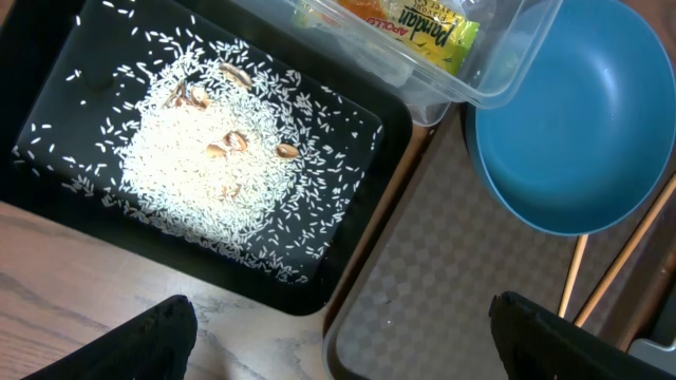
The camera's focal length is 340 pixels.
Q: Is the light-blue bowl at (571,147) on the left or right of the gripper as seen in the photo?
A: Right.
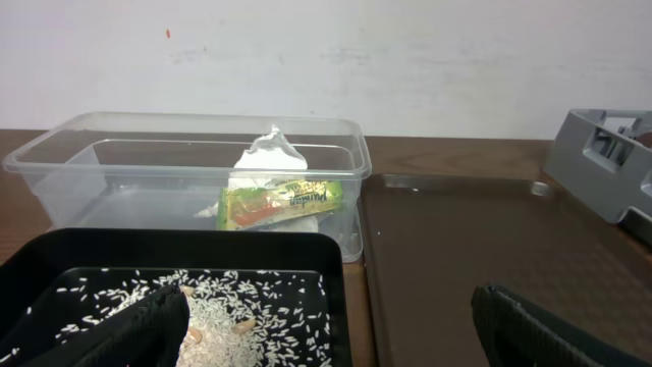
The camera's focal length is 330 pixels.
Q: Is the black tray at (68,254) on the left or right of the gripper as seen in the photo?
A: Left.
